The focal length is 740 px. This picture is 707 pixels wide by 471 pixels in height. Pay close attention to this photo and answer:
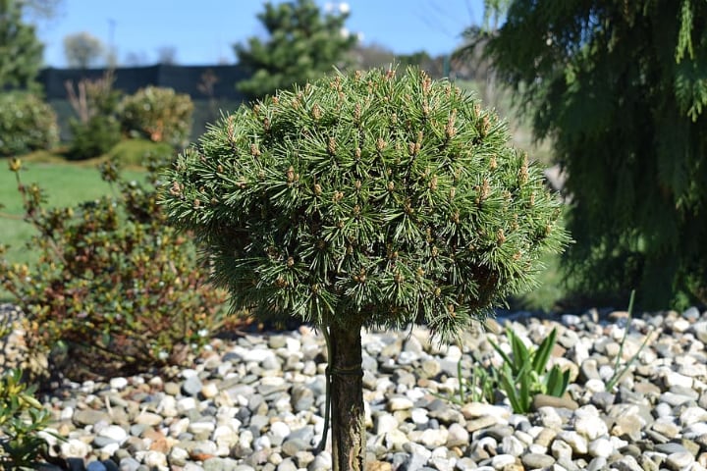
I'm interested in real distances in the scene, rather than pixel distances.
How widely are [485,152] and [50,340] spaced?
257 centimetres

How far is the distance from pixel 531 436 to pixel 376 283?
142 centimetres

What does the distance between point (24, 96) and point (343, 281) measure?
67.8ft

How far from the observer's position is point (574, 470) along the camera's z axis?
9.23ft

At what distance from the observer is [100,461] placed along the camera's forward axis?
10.4 ft

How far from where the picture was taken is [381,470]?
113 inches

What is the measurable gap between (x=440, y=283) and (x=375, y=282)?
0.72 feet

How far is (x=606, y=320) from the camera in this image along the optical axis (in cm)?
479

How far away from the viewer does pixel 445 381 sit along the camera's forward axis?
12.5 ft

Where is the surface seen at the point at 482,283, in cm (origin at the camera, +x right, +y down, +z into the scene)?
(38, 14, 219)

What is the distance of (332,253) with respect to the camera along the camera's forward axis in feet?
6.62

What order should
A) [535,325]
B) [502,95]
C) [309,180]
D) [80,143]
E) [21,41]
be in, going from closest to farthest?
1. [309,180]
2. [535,325]
3. [502,95]
4. [80,143]
5. [21,41]

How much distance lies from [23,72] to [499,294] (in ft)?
85.6

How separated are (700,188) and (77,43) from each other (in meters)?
71.0

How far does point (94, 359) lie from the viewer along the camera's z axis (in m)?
4.11

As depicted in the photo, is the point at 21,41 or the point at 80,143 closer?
the point at 80,143

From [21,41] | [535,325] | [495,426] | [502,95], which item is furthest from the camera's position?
[21,41]

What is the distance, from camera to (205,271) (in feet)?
13.7

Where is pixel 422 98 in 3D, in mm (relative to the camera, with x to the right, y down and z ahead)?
(199, -394, 2133)

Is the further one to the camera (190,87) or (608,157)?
(190,87)

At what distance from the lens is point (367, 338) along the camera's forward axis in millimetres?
4367

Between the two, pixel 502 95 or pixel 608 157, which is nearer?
pixel 608 157

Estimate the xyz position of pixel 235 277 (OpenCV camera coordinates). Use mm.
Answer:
(-351, 124, 2199)
